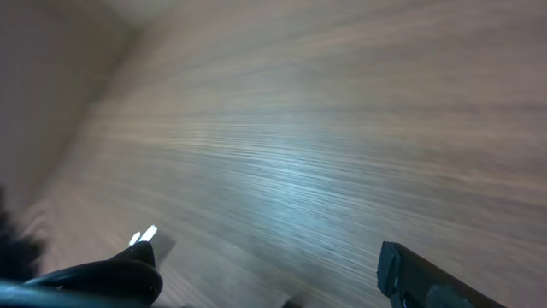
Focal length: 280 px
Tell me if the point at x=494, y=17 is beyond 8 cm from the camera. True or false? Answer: True
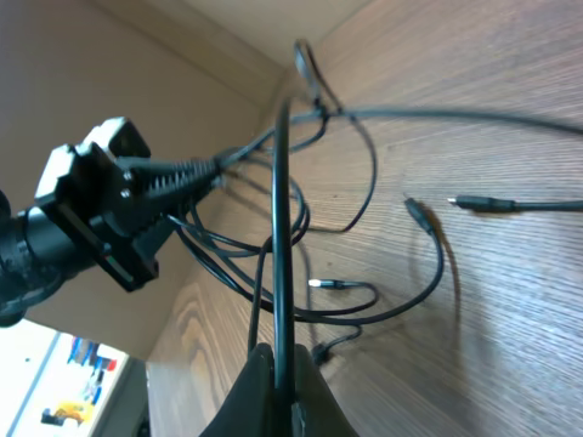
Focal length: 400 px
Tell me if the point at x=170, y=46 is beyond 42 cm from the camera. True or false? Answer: True
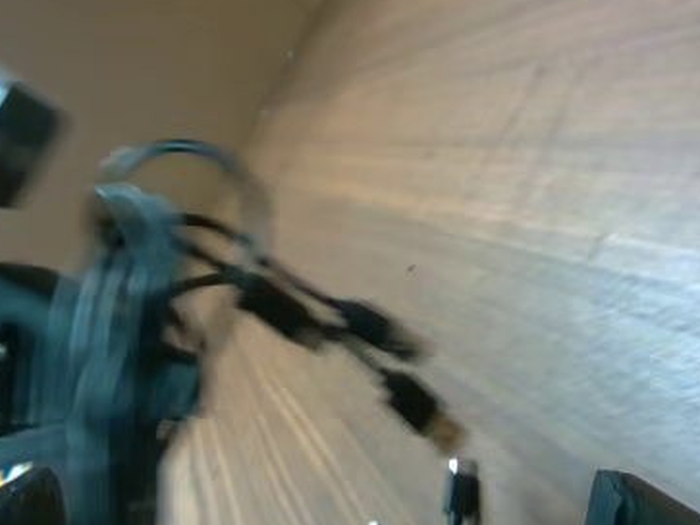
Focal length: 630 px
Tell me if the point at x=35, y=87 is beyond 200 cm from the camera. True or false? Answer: False
